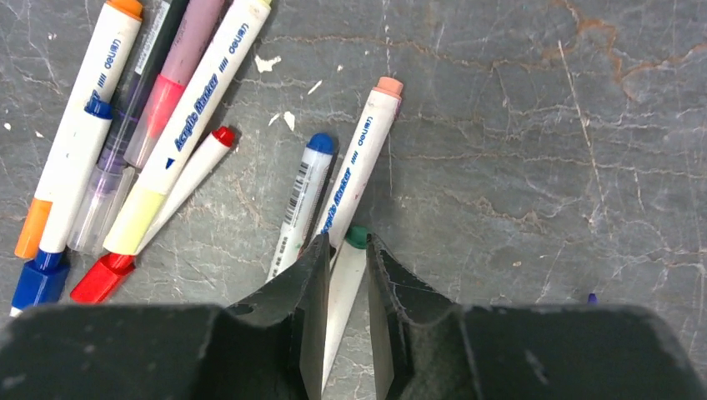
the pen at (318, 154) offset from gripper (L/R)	Left by 0.5 inches.
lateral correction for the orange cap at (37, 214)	Left.
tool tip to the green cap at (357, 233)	0.5 inches.
